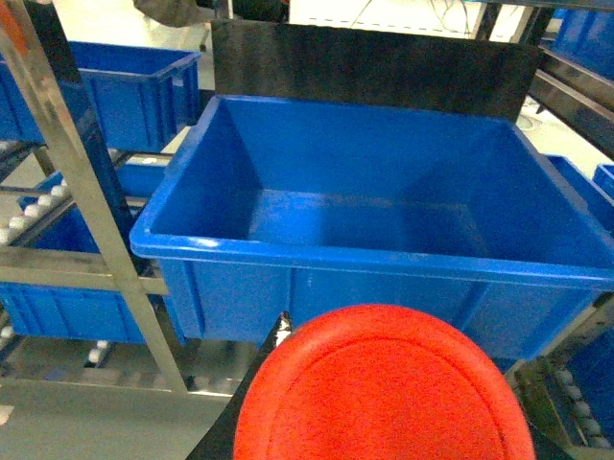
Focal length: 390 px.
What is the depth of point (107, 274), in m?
0.524
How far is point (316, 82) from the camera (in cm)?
57.9
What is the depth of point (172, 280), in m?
0.360
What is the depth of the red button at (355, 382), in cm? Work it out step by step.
Real size ≈ 4.4 cm
Edges: (251, 382), (506, 382)
Size in pixels = 506 - 251 = 255 px
Depth = focal length * real size / size in pixels = 390 * 4.4 / 255 = 6.7 cm
